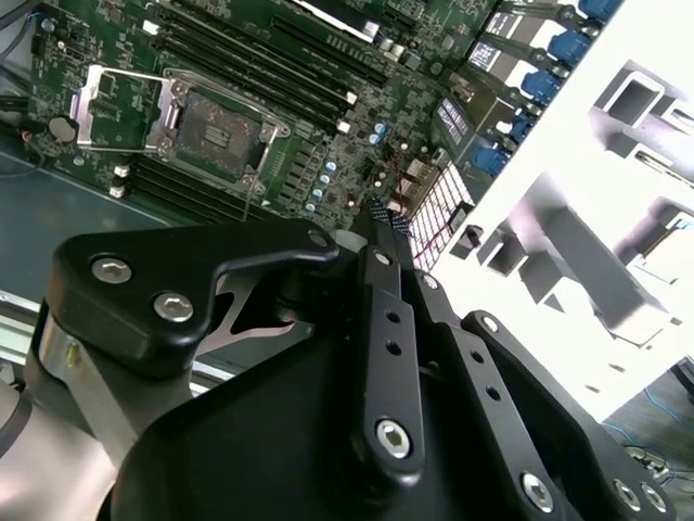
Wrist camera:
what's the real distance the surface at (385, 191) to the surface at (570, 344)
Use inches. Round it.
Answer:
Somewhere around 11 inches.
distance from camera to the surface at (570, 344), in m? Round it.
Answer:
I'd estimate 0.47 metres.
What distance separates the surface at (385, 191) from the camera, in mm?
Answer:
The camera is 359 millimetres from the surface at (385, 191).
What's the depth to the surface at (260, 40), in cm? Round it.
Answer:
Its depth is about 31 centimetres.
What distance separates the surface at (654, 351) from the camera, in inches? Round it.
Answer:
It's roughly 19 inches from the lens.
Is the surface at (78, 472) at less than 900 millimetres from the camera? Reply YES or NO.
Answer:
YES
